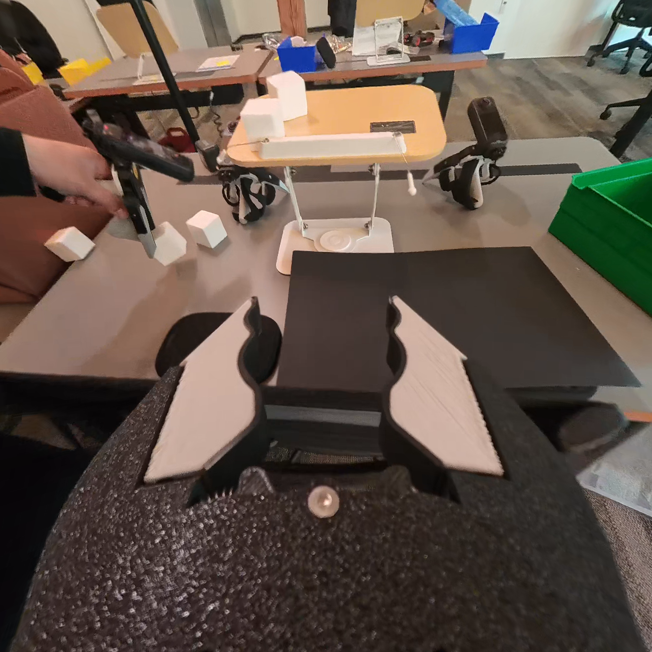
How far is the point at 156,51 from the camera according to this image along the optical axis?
1.270 meters

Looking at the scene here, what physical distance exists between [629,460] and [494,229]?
64.9 cm

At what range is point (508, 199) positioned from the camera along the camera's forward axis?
600mm

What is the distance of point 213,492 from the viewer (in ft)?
0.210

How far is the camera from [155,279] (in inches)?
21.26

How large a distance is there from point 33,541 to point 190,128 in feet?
6.127

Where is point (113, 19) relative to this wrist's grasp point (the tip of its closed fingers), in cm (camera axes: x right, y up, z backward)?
(-113.1, 161.4, -130.2)

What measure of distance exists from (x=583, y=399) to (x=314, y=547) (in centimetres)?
44.7

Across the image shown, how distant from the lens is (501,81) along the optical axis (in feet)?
10.211

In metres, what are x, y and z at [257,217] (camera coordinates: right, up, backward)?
(-0.151, 0.237, -0.599)

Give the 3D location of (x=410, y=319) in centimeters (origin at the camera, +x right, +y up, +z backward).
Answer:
(3.5, 0.3, -11.4)

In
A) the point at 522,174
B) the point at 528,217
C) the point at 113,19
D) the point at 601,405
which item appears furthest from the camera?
the point at 113,19

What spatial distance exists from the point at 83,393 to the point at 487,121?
72.2 centimetres

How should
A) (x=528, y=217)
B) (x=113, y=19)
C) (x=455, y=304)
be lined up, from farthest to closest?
(x=113, y=19), (x=528, y=217), (x=455, y=304)

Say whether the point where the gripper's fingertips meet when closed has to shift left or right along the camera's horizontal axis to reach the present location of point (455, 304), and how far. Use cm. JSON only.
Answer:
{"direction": "right", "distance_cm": 20.5}

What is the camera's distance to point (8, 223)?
50.2cm

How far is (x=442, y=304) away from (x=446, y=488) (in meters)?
0.411

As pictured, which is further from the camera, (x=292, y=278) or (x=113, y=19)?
(x=113, y=19)

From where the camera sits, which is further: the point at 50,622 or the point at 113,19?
the point at 113,19

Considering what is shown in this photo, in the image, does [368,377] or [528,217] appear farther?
[528,217]

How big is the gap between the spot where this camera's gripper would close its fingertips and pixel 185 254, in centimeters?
53.4

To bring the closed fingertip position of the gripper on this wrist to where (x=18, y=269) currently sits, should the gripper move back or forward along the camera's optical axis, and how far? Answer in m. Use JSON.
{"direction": "forward", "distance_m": 0.367}

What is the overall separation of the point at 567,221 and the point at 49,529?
851 mm

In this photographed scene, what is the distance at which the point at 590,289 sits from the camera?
445 mm

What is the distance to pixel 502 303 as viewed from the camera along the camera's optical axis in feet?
1.392

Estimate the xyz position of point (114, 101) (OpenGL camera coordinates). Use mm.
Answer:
(-1330, 1411, -1719)

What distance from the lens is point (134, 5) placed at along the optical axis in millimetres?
1161
